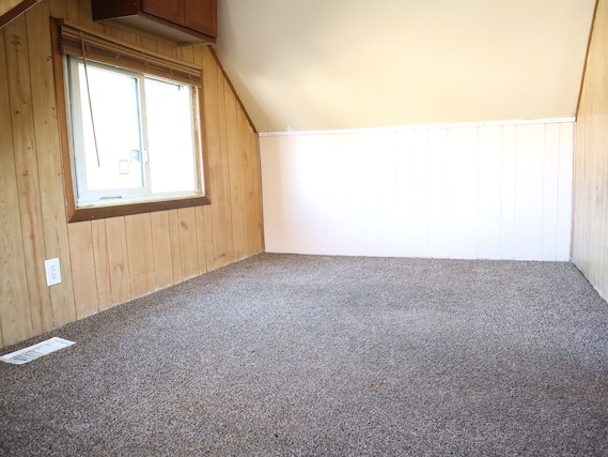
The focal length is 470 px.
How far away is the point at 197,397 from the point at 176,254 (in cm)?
180

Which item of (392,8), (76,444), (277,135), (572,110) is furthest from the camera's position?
(277,135)

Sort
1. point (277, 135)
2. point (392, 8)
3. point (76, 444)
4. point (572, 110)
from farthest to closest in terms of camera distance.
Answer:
point (277, 135) → point (572, 110) → point (392, 8) → point (76, 444)

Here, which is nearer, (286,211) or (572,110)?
(572,110)

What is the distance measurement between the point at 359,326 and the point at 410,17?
6.62 ft

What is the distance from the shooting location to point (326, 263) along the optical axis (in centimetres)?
391

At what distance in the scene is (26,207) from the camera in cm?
226

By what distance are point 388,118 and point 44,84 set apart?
2.55 meters

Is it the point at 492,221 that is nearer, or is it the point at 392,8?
the point at 392,8

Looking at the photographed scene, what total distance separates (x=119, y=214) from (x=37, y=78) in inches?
33.0

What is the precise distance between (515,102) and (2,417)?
3.62 metres

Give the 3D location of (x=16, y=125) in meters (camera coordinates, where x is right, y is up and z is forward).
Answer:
(-1.34, 0.48, 2.21)

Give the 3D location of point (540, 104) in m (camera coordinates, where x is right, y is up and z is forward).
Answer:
(1.77, 0.93, 3.54)

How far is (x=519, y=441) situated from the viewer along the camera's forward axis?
4.27 feet

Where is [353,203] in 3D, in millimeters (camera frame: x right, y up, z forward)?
(438, 219, 4215)

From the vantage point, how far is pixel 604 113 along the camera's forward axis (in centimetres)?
268

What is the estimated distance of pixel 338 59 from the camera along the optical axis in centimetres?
348

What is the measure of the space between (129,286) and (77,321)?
0.43m

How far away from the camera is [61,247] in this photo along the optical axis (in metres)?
2.45

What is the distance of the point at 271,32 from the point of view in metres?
3.37

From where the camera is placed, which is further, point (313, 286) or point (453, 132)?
point (453, 132)

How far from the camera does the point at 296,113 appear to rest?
13.5 ft

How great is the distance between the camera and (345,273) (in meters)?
3.53
